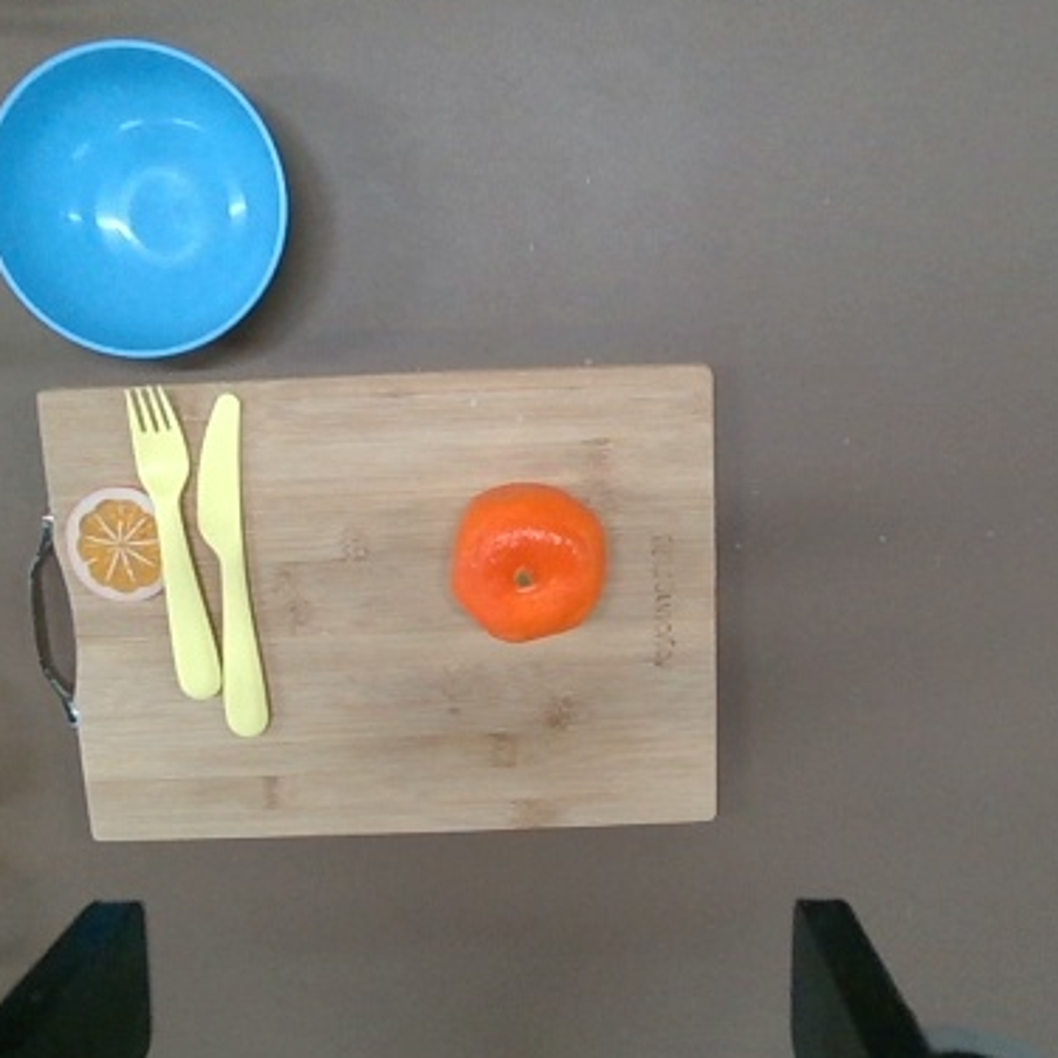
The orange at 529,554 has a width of 6.9 cm.
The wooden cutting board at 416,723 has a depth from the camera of 56.2 cm.
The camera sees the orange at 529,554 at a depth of 48.7 cm.
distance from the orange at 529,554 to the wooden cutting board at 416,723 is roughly 13.1 cm
